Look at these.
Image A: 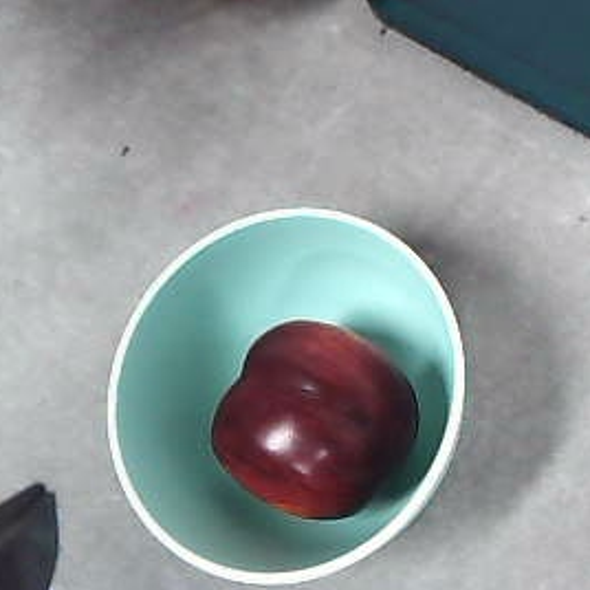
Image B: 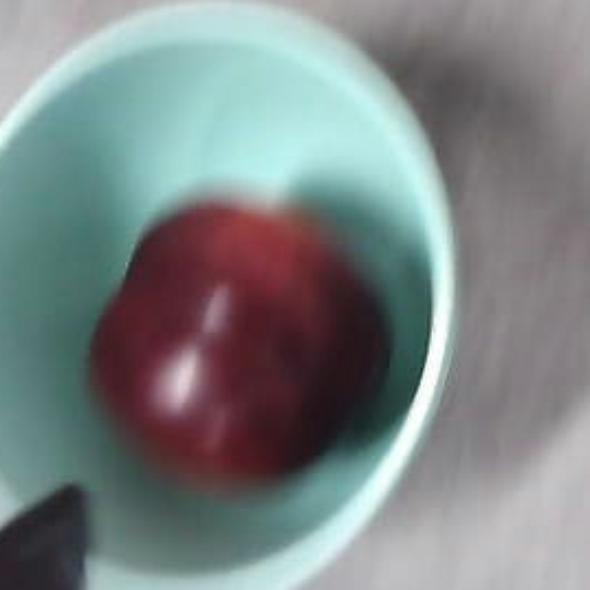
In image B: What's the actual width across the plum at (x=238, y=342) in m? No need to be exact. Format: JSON {"result_m": 0.06}
